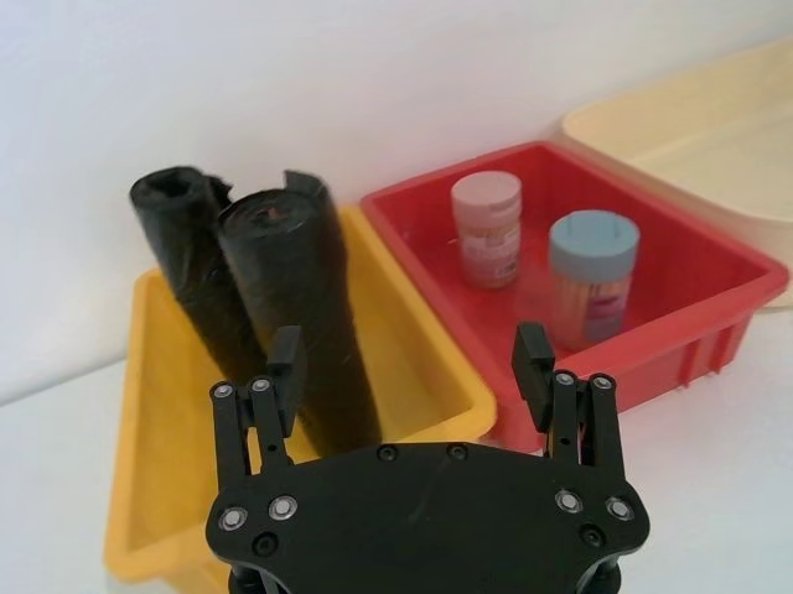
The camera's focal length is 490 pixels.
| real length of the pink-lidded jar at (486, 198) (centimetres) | 8.8 |
